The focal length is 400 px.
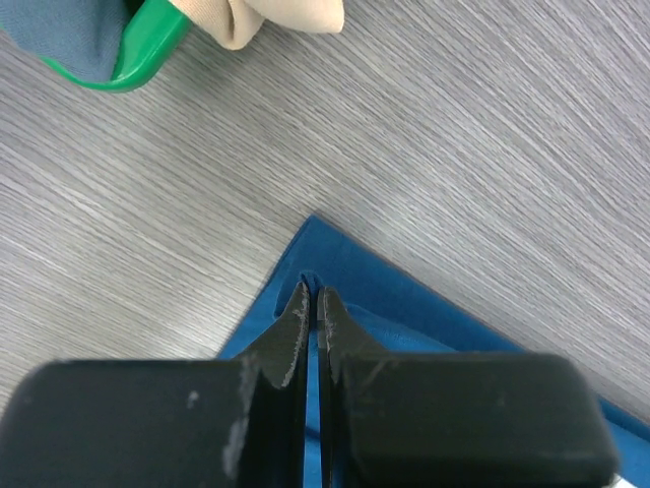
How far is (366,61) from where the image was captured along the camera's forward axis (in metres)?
0.188

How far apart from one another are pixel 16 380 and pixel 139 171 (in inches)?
5.15

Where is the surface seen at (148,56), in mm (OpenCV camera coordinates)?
(-55, -59, 122)

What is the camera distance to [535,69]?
20.0cm

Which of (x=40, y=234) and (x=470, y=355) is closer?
(x=470, y=355)

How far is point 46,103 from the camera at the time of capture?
6.85 inches

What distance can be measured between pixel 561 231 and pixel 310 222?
0.146m

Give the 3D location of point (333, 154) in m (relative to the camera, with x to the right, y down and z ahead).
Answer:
(0.004, -0.046, 0.198)

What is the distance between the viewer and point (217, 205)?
19.7 centimetres

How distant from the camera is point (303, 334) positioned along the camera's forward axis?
0.098m

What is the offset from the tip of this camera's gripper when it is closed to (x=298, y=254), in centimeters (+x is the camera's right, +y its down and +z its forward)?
(-1.1, -1.4, 5.5)

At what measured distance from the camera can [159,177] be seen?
189 millimetres

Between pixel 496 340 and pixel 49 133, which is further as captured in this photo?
pixel 496 340

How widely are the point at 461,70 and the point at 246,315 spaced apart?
0.167 metres

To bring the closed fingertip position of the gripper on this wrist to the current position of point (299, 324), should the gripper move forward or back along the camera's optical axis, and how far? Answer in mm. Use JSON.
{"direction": "back", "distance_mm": 45}

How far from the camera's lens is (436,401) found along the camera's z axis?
3.2cm

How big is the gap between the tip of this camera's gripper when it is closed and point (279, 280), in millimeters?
62

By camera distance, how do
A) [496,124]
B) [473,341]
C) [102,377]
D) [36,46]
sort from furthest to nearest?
1. [473,341]
2. [496,124]
3. [36,46]
4. [102,377]

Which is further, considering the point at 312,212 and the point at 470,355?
the point at 312,212

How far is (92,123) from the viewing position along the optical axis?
0.179m

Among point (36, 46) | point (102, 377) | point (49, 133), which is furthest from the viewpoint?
point (49, 133)

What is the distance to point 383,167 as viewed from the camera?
20.3cm

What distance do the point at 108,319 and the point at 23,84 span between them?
11.5 cm

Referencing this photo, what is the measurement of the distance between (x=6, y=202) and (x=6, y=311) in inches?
2.19

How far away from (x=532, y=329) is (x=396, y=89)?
6.53 inches

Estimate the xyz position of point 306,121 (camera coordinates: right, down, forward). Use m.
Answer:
(-0.010, -0.060, 0.192)

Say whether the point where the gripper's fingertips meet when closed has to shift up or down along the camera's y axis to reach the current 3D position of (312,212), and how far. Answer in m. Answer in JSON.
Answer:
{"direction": "up", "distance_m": 0.035}
